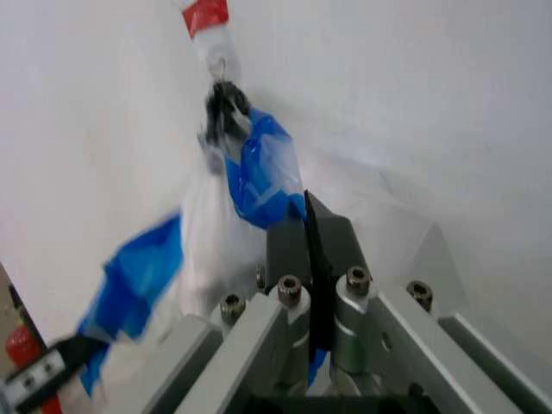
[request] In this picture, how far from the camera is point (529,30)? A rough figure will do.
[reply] Approximately 9 inches.
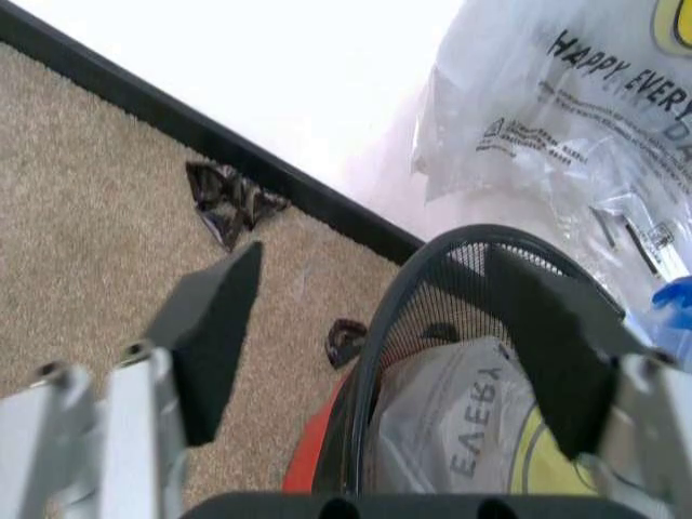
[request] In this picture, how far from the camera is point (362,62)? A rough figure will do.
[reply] Approximately 13 inches.
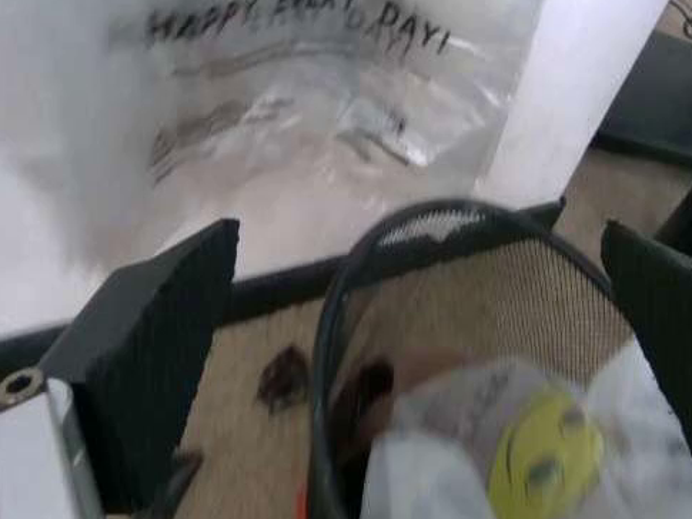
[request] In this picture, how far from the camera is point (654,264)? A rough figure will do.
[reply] Approximately 4 inches.
